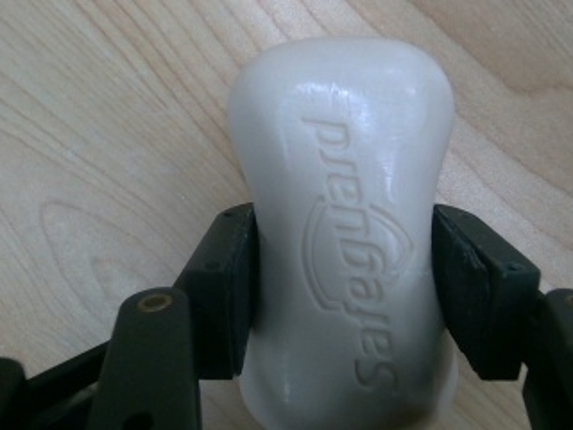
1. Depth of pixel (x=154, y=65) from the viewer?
10.9cm.
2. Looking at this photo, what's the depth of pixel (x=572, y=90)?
10.0cm.
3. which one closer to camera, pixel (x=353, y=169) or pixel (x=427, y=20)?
Pixel (x=353, y=169).
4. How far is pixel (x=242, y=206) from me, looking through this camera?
10.7cm.
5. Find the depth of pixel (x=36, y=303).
11.5cm.
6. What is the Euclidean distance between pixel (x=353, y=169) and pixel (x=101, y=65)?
8.1cm.
